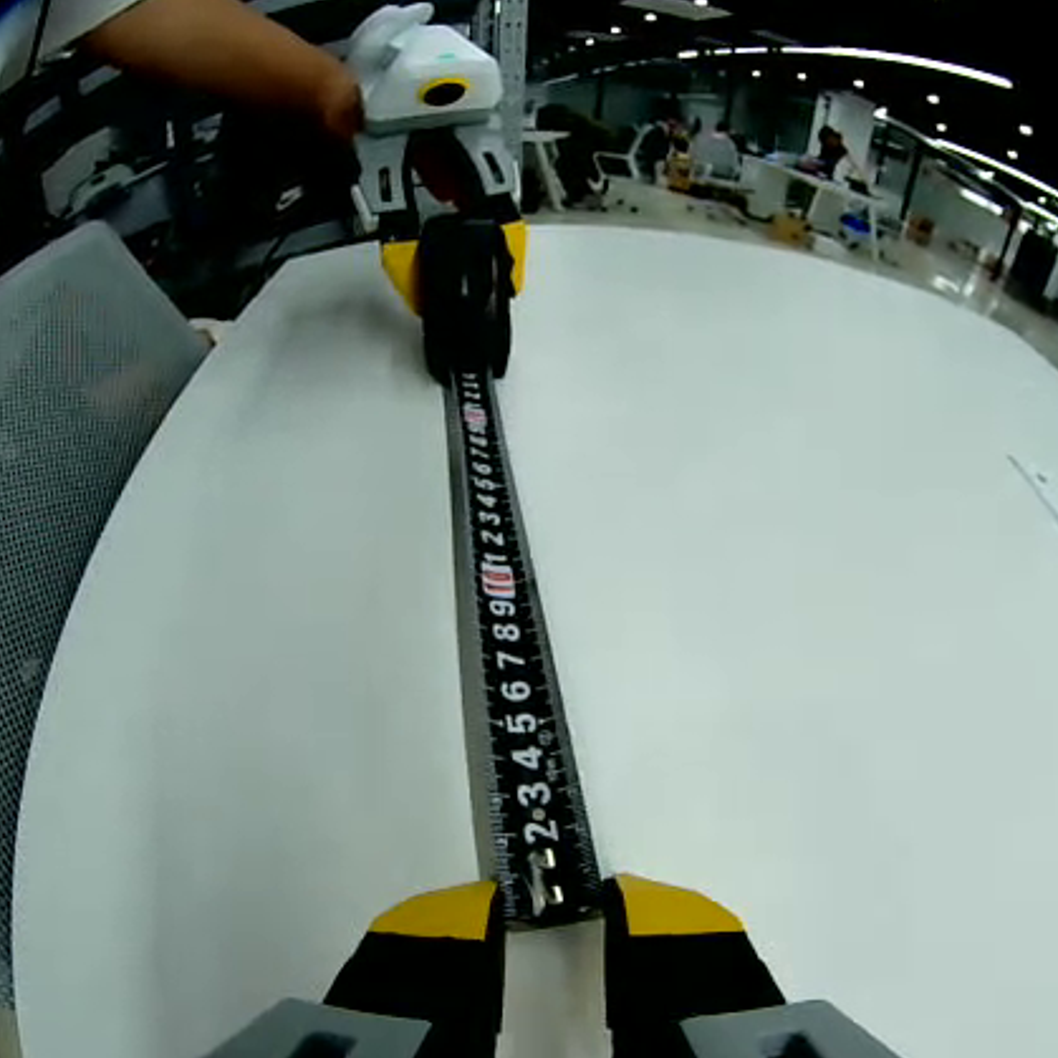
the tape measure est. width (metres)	0.026
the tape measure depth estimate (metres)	0.140
